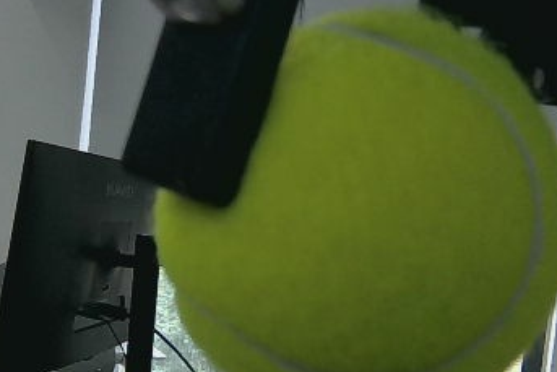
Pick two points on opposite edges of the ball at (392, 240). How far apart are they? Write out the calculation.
Physical size ≈ 5.4 cm
Opposite edges: (259, 130), (526, 350)
Size in pixels = √((526 − 259)² + (350 − 130)²) = 346 px
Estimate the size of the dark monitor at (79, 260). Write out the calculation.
Physical size ≈ 32.0 cm
Opposite edges: (68, 371), (90, 154)
Size in pixels = √((90 − 68)² + (371 − 154)²) = 218 px
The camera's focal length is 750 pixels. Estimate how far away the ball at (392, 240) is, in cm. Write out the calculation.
Depth = focal length × physical size / size in pixels = 750 × 5.4 / 346 = 11.7 cm
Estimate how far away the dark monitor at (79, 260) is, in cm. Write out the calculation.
Depth = focal length × physical size / size in pixels = 750 × 32.0 / 218 = 110.1 cm
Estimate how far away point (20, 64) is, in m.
2.51
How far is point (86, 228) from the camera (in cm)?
109.8
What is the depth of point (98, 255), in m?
1.15
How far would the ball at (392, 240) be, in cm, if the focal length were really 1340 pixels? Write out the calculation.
Depth = focal length × physical size / size in pixels = 1340 × 5.4 / 346 = 20.9 cm
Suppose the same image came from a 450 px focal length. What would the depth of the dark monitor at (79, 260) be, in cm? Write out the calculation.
Depth = focal length × physical size / size in pixels = 450 × 32.0 / 218 = 66.1 cm
